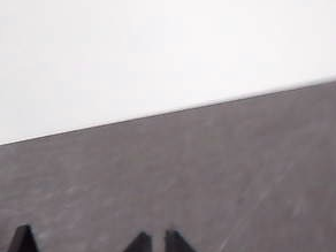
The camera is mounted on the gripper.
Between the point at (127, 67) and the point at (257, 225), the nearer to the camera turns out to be the point at (257, 225).
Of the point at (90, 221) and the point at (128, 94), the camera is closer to the point at (90, 221).
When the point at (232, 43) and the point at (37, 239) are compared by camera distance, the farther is the point at (232, 43).
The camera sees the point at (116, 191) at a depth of 54.1 cm.
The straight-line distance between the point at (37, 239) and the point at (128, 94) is 28.2 cm.
